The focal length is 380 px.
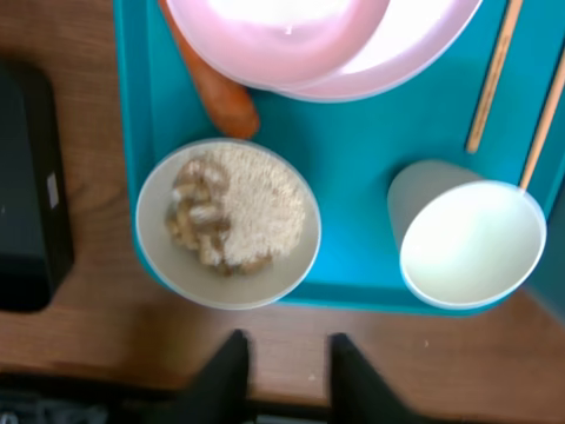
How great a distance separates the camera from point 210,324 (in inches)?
13.34

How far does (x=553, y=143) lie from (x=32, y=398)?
1.547ft

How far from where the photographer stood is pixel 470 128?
0.260 metres

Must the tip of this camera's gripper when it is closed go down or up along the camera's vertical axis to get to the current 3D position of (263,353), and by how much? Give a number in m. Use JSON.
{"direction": "down", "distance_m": 0.096}

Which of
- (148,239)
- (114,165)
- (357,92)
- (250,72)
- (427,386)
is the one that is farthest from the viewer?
(427,386)

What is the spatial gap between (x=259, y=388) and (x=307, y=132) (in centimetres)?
24.8

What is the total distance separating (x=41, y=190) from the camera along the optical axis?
10.17 inches

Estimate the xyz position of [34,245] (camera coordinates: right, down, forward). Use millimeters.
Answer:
(-201, 27, 312)

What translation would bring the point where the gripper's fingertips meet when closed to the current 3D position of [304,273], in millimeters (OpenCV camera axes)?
(14, 7, 160)

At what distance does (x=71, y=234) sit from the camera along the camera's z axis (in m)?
0.310

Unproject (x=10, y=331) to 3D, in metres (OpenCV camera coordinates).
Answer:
(-0.249, 0.110, 0.352)

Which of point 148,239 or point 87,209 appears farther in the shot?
point 87,209

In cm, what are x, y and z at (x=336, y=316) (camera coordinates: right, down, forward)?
(4.7, 9.0, 33.0)

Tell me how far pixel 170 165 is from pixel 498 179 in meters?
0.231

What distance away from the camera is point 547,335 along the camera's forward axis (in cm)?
32.9

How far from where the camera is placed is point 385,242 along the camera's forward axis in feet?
0.976

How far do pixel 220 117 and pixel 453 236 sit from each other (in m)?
0.168

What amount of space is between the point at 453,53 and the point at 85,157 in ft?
0.876

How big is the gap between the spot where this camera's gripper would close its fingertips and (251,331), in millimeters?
257

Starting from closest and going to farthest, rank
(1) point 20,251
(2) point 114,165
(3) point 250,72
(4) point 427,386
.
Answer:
(3) point 250,72 → (2) point 114,165 → (1) point 20,251 → (4) point 427,386

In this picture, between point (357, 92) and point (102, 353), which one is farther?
point (102, 353)

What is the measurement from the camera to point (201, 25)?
208 millimetres

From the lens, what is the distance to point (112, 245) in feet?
1.025

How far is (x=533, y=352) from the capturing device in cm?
33.6

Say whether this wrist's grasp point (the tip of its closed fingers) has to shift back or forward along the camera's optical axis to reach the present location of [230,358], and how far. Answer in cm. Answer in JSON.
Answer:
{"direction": "back", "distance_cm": 1.9}

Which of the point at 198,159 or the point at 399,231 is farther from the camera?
the point at 198,159

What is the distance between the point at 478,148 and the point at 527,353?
20.4 centimetres
